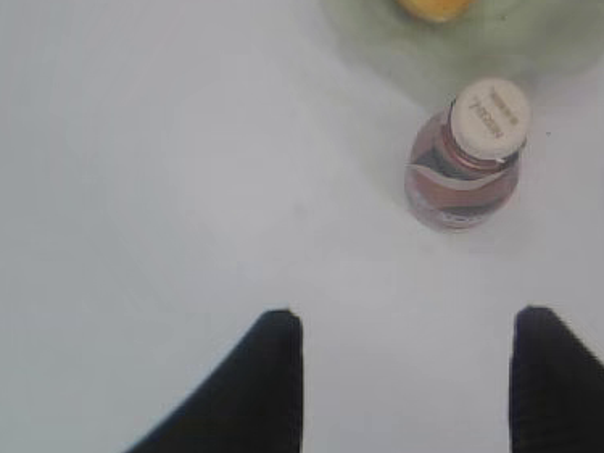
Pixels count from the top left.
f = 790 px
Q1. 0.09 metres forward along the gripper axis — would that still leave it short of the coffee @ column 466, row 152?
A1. yes

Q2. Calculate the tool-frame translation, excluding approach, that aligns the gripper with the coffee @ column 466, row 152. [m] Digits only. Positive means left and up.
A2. -0.027, -0.043

